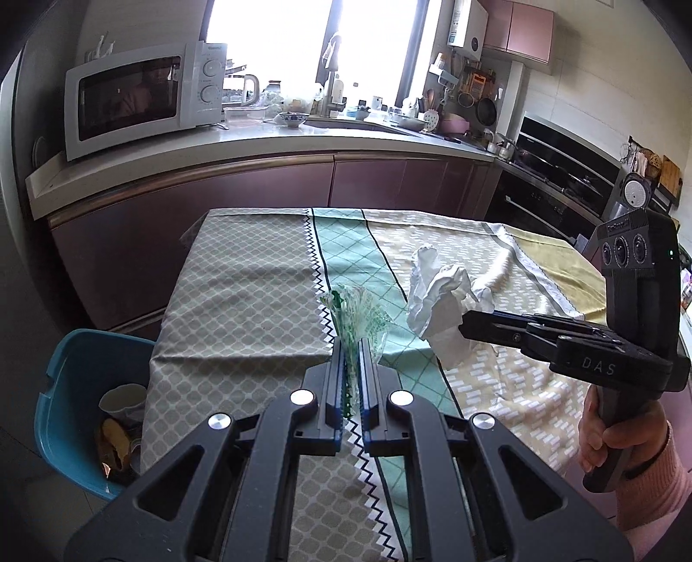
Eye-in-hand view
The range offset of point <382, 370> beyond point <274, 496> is 5.8 cm.
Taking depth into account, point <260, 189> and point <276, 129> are 19.1 cm apart.
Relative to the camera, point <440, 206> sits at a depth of 126.8 cm.
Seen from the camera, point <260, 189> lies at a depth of 57.6 cm.
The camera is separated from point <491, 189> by 156.3 cm.
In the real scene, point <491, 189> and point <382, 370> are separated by 187.1 cm, point to point.
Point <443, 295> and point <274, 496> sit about 13.8 cm from each other.
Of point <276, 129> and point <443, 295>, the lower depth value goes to point <443, 295>.
